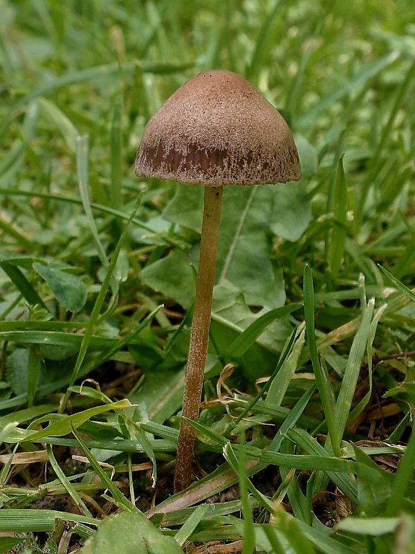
[request] How far off is the spot at pixel 362,269 from the mushroom at 215,160, in inches? A rough figure will do.
[reply] about 3 in
[request] How far do you reckon the green grass blade at 315,359 is from the broad green leaf at 242,235, in inches? A rough figure will do.
[reply] about 2 in
[request] For this photo, is the broad green leaf at 242,235 or the green grass blade at 315,359 closer to the camera?
[reply] the green grass blade
[request] What's the camera's distance to the spot at pixel 265,226, in inches? A rough figure will do.
[reply] about 7 in
[request] Less than 8 in from the camera: is that where the mushroom is? Answer yes or no.
[reply] yes
[request] How much is the distance from the spot at pixel 265,226 to the spot at pixel 74,405, in inches? A rough figure will do.
[reply] about 2 in
